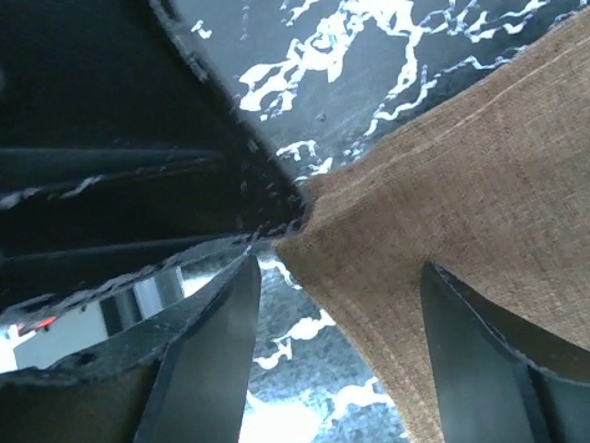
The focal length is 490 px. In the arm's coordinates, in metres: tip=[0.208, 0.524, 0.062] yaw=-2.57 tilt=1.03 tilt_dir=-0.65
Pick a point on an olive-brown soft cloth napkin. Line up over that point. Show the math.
Olive-brown soft cloth napkin: pixel (569, 185)
Where the gripper would land: (334, 273)
Error right in the image: about 0.064 m
Error up in the image: about 0.027 m
Image right, in the arm's axes = (cos(yaw), sin(yaw)) = (cos(-2.57), sin(-2.57)) = (-0.841, -0.541)
Image up, in the arm's axes = (-sin(yaw), cos(yaw)) = (0.541, -0.841)
Move = error right * image right + error up * image up = 0.064 * (-0.841, -0.541) + 0.027 * (0.541, -0.841) = (-0.039, -0.057) m
Target = tip + move = (0.208, 0.524) + (-0.039, -0.057) = (0.169, 0.467) m
Length of the move = sqrt((-0.039)^2 + (-0.057)^2) = 0.069 m
Lined up already (within 0.02 m)? 0.069 >= 0.02, so no
